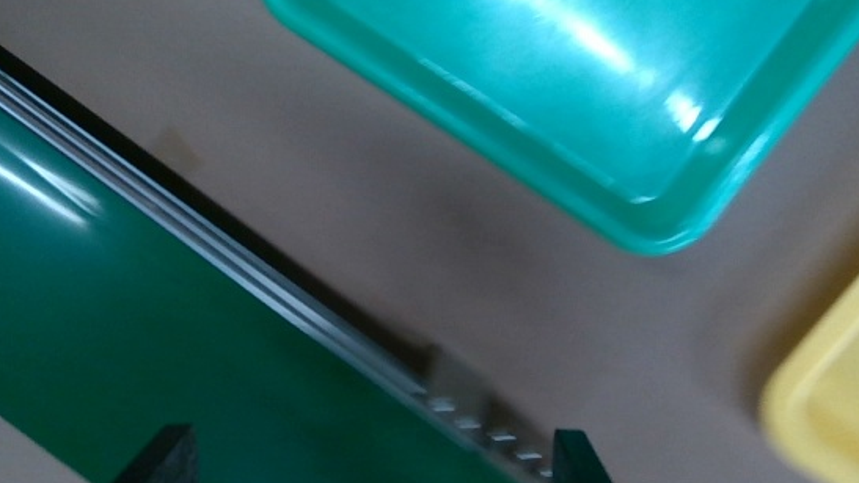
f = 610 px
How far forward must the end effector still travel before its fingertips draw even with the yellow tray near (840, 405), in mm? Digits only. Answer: 138
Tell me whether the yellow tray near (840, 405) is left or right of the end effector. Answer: right
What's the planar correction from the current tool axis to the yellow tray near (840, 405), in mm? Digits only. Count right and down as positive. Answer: [228, 50]
